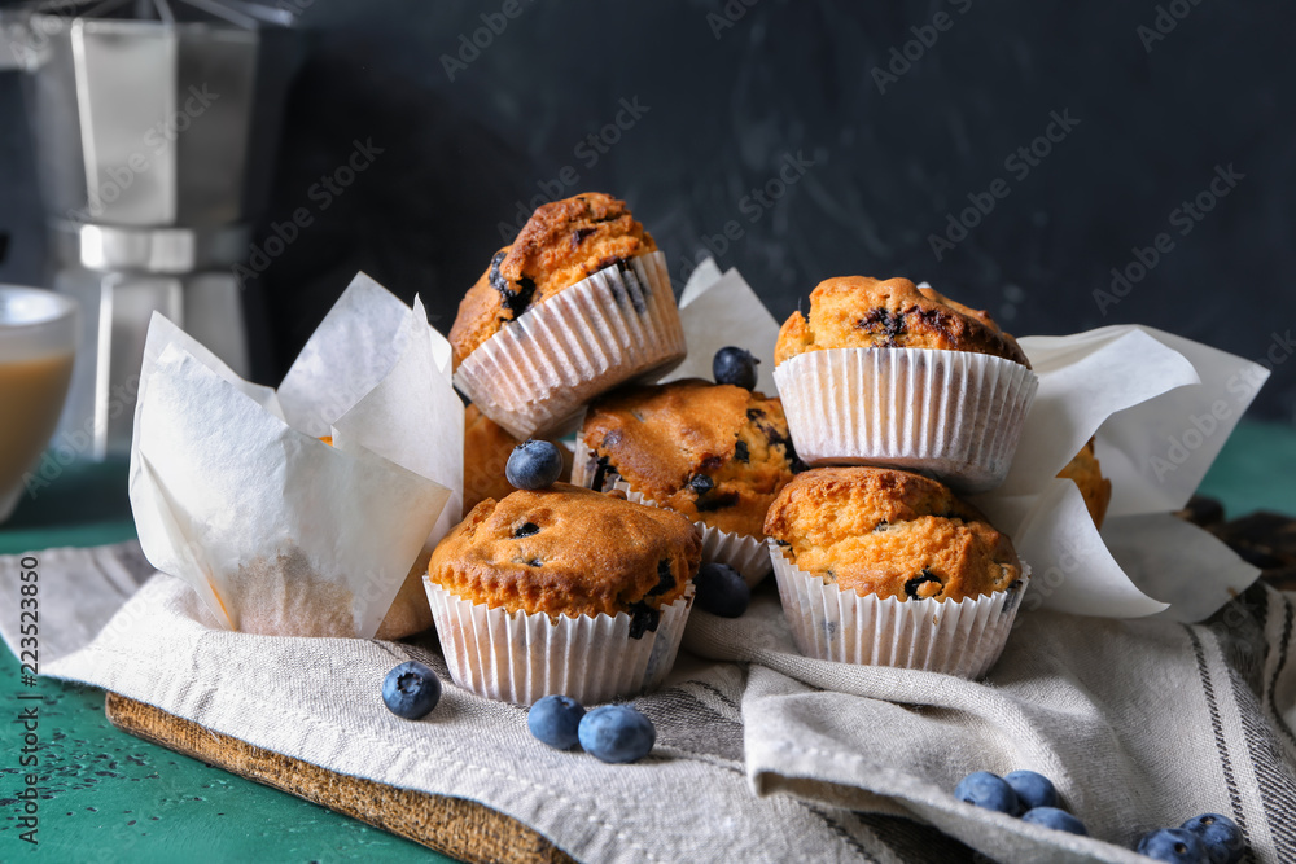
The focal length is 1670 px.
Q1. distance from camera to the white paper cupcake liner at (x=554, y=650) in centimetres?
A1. 42.8 cm.

